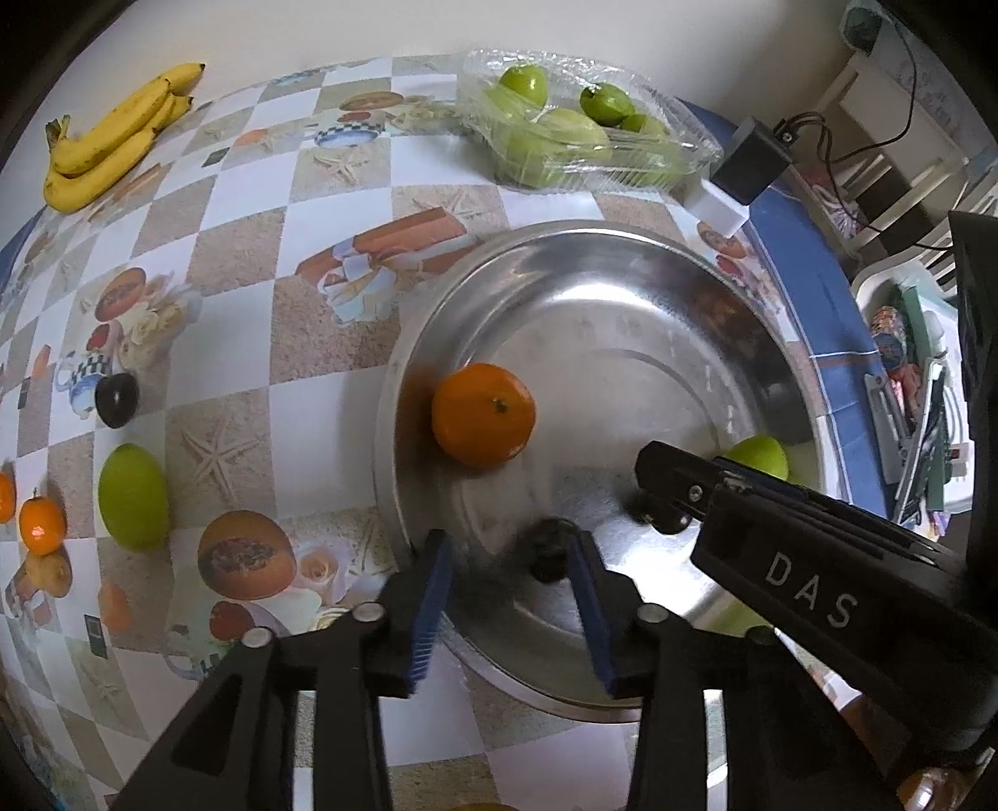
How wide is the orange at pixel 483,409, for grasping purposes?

3.8cm

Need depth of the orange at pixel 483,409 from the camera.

13.3cm

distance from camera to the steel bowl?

19.1cm

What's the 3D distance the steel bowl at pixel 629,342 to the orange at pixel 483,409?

10.2cm

